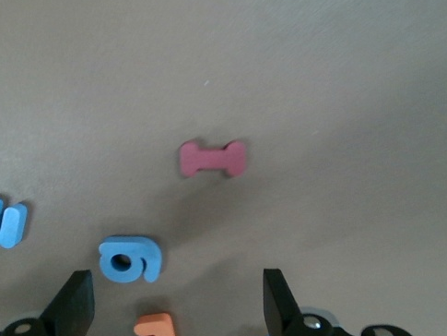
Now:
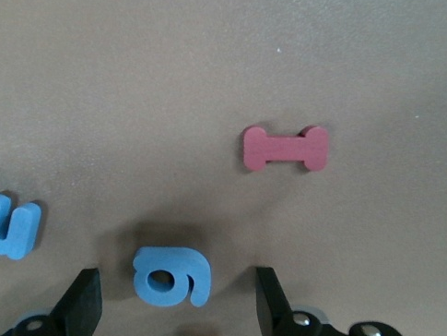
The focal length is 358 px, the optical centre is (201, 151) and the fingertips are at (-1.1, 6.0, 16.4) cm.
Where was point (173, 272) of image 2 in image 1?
[130, 256]
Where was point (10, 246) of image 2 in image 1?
[3, 238]
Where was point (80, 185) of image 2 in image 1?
[57, 188]
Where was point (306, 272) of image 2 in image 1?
[235, 252]
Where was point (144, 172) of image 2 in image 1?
[106, 178]
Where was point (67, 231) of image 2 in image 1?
[48, 225]
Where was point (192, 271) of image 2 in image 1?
[145, 255]
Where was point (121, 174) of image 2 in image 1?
[88, 179]
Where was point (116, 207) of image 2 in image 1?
[86, 205]
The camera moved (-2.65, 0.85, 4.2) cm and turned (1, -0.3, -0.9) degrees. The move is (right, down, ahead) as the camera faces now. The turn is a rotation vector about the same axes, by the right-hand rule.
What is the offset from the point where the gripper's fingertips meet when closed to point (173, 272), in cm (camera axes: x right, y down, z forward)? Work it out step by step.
Match in image 1: (130, 256)
Lens distortion: small
Corrected for the turn = (130, 256) rotated by (-1, 0.3, 0.9) degrees = (130, 262)
Shift in x = 130 − 173 = -43 px
Pixels from centre = 130 − 201 = -71 px
Depth = (focal length × move right − pixels from centre × move ahead) ÷ shift = (358 × (-2.65) − (-71) × 4.2) ÷ (-43) = (-948.7 − (-298.2)) ÷ (-43) = -650.5 ÷ (-43) = 15.1 cm
Right of the camera = (x − centre x) × depth ÷ focal length = (173 − 201) × 15.1 ÷ 358 = -1.2 cm
Down from the camera = (y − centre y) × depth ÷ focal length = (272 − 151) × 15.1 ÷ 358 = 5.1 cm
From the fingertips = (right, down, depth) − fingertips = (-1.2, 5.1, 15.1) − (-1.1, 6.0, 16.4) = (-0.1, -0.9, -1.3) cm
Would closing now pinch that exact spot? yes
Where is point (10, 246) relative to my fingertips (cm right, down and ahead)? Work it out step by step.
Match in image 1: (3, 238)
Lens distortion: small
Corrected for the turn = (3, 238) rotated by (-1, 0.3, 0.9) degrees = (3, 241)
Shift in x = 3 − 10 = -7 px, too small to triangulate
Estimated depth ≈ 15.1 cm
Right of the camera = (x − centre x) × depth ÷ focal length = (10 − 201) × 15.1 ÷ 358 = -8.1 cm
Down from the camera = (y − centre y) × depth ÷ focal length = (246 − 151) × 15.1 ÷ 358 = 4.0 cm
From the fingertips = (right, down, depth) − fingertips = (-8.1, 4.0, 15.1) − (-1.1, 6.0, 16.4) = (-7.0, -2.0, -1.3) cm
Would closing now pinch that exact spot? no
